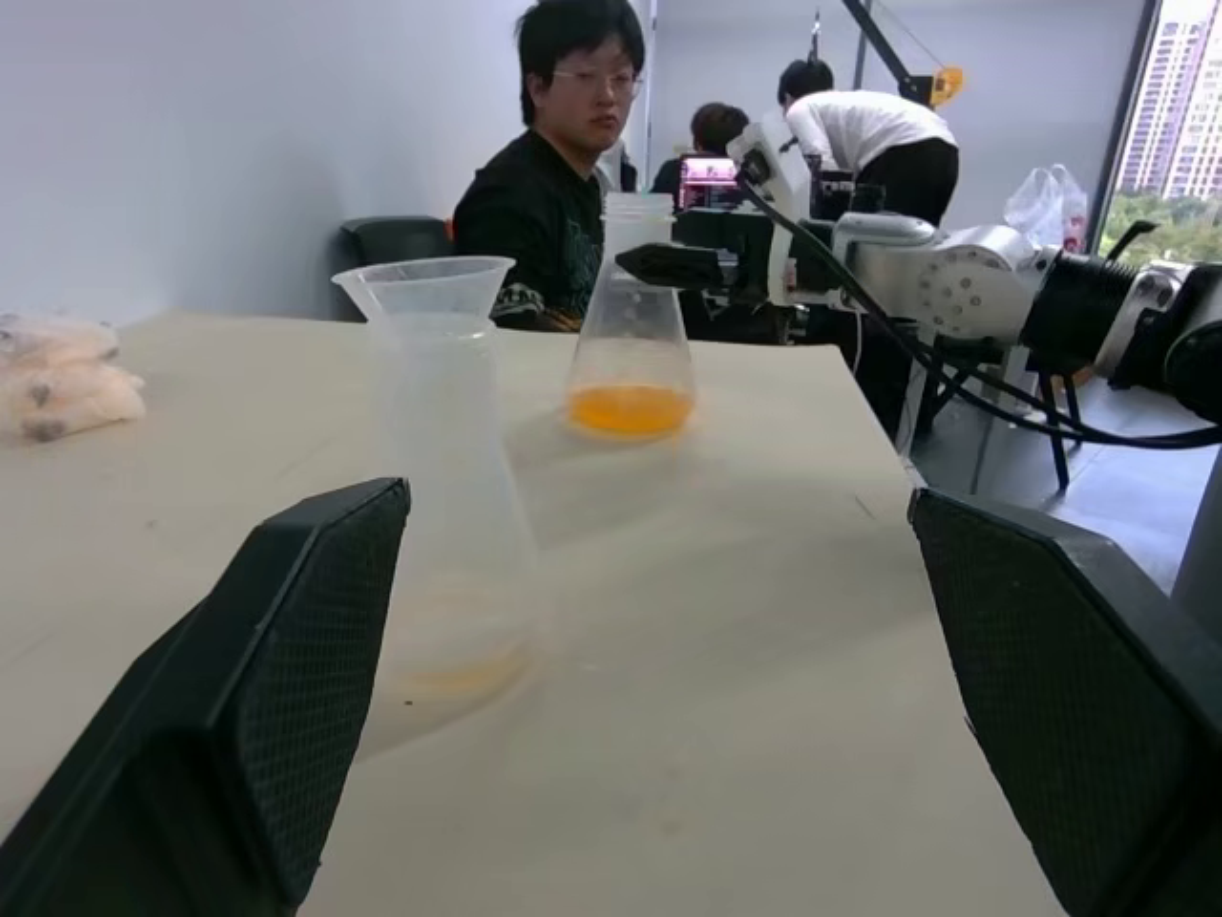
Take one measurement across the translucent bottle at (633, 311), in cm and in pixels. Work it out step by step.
Actual size: about 14.6 cm
Endpoints: (629, 434), (638, 195)
Size in pixels = sqrt((638 - 629)^2 + (434 - 195)^2) = 239 px
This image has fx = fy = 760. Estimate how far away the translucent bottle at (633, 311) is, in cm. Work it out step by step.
Depth = focal length * actual size / size in pixels = 760 * 14.6 / 239 = 46.4 cm
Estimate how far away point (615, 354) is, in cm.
46.7
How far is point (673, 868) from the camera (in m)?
0.196
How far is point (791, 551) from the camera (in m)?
0.356
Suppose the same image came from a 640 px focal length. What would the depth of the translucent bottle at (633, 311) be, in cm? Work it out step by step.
Depth = focal length * actual size / size in pixels = 640 * 14.6 / 239 = 39.1 cm
